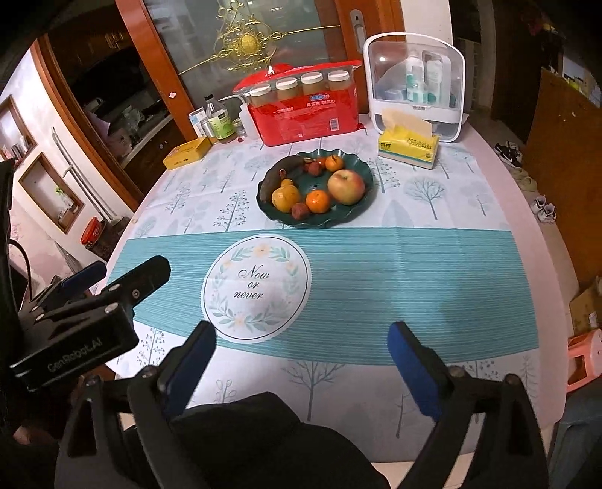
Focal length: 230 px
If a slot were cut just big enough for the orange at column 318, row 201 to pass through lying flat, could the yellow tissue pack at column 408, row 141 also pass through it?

no

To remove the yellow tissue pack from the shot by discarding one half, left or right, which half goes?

right

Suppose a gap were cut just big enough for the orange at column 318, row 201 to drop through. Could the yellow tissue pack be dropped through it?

no

